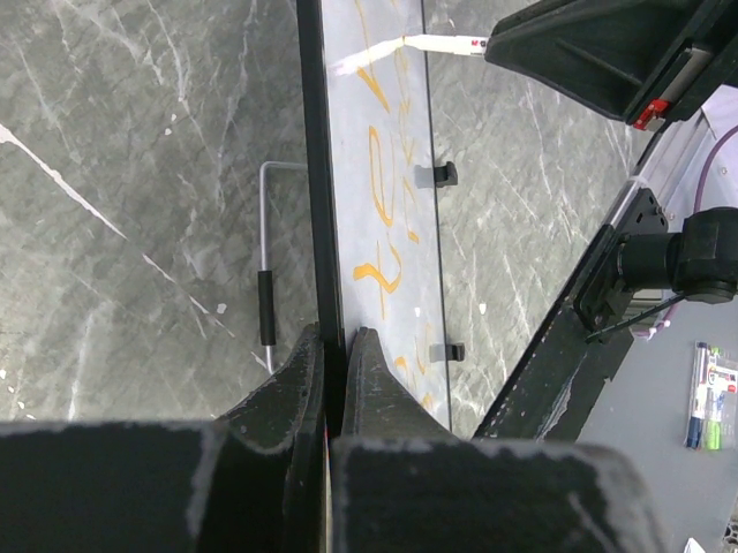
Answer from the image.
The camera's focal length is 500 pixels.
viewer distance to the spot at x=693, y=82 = 22.5 centimeters.
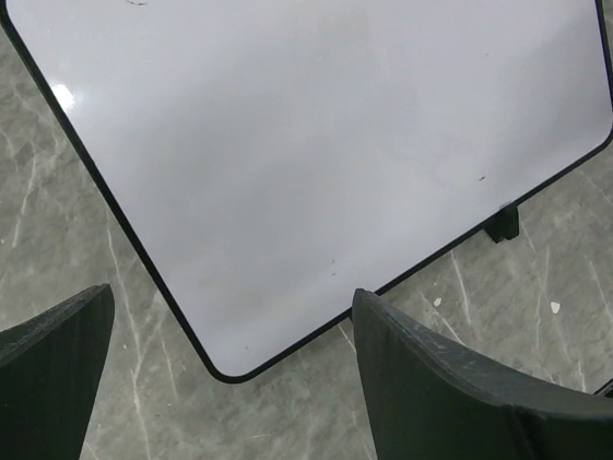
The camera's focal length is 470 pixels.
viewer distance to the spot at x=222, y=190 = 30.8 centimeters.
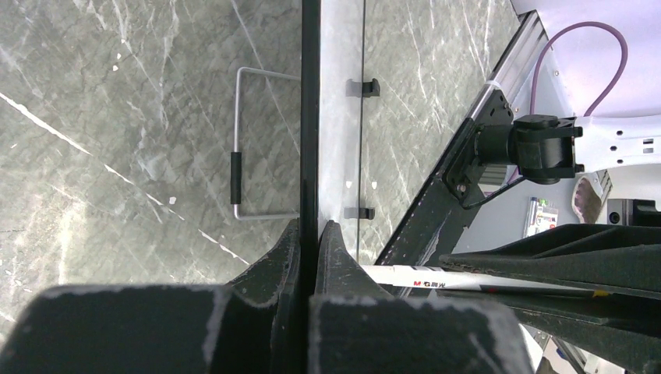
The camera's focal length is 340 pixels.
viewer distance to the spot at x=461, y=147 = 52.3 centimeters.
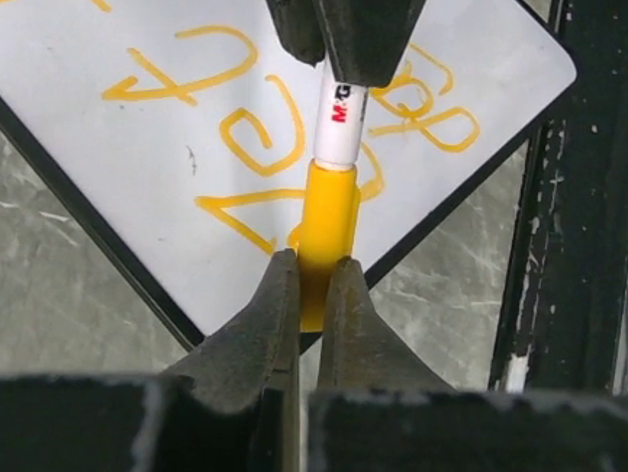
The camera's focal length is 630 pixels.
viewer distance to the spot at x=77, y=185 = 19.2 centimeters.
